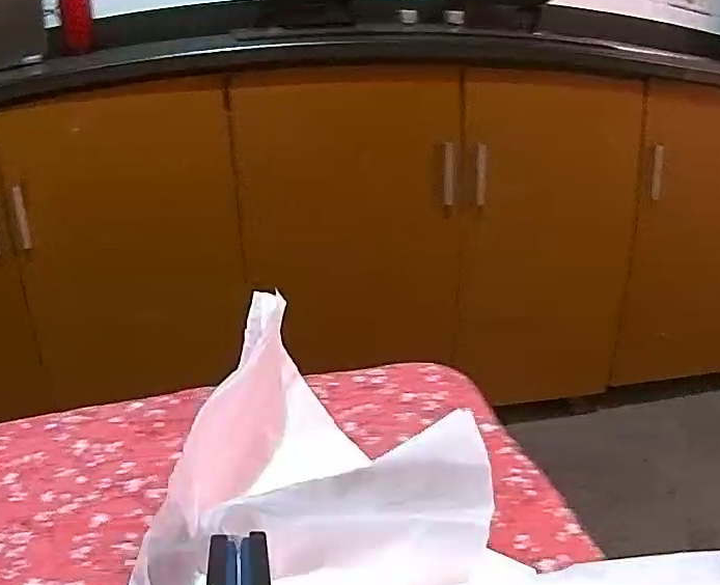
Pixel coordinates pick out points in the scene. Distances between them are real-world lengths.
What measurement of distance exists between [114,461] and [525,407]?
3.625 ft

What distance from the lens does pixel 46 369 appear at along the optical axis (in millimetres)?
1041

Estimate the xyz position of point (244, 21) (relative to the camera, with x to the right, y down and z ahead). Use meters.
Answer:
(-0.242, -0.642, 1.388)

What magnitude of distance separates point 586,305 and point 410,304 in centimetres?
37.5

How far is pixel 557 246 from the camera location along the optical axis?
3.824ft

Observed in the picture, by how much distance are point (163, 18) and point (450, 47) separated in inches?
28.92

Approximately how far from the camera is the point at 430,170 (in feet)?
3.479

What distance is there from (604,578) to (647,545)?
1.078 meters

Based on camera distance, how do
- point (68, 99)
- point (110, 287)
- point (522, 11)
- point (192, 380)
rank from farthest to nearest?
point (522, 11) → point (192, 380) → point (110, 287) → point (68, 99)

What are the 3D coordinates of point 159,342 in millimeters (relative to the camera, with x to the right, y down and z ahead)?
(-348, 84, 1072)

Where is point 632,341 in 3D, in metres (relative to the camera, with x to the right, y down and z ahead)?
(0.594, 0.086, 1.299)

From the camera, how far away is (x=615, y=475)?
3.843ft

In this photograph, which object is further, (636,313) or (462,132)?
(636,313)

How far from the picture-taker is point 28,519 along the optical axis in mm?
369

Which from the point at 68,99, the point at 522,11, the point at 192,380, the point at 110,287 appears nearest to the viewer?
the point at 68,99

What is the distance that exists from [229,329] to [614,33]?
4.344ft

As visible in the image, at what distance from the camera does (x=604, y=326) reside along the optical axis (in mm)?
1265

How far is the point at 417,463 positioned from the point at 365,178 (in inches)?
37.33

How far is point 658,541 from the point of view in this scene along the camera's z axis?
3.283 ft

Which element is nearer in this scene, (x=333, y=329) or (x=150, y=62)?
(x=150, y=62)

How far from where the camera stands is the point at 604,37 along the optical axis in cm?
157.4

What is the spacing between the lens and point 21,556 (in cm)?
33.7

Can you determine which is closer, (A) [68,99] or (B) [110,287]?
(A) [68,99]
